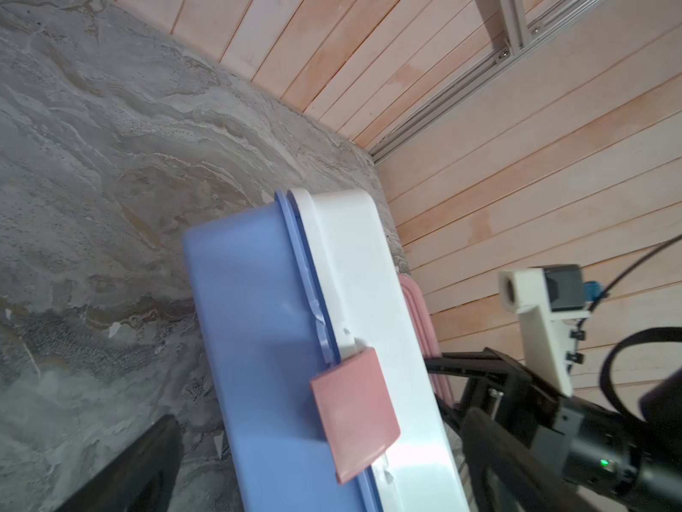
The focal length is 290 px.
point column 250, row 246 camera range: 151 mm
nearer item, point column 502, row 222 vs point column 336, row 259: point column 336, row 259
viewer distance to point column 81, row 458: 184 mm
point column 94, row 161 z-depth: 260 mm
point column 285, row 57 camera distance: 521 mm
point column 434, row 299 camera distance: 769 mm
